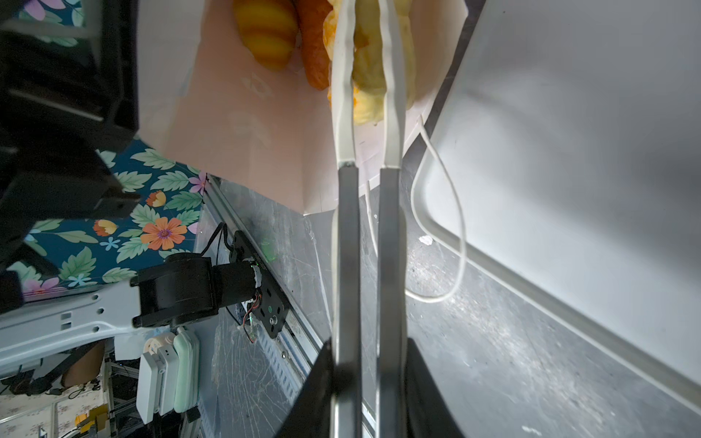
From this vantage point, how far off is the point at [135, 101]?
Approx. 12.0 centimeters.
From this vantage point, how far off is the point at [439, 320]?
Approx. 22.0 centimeters.
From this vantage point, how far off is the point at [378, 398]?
Approx. 7.2 centimeters.
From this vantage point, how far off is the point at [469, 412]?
Approx. 20.4 centimeters.
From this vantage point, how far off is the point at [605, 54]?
Approx. 14.8 centimeters.
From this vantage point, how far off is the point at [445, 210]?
Approx. 21.3 centimeters.
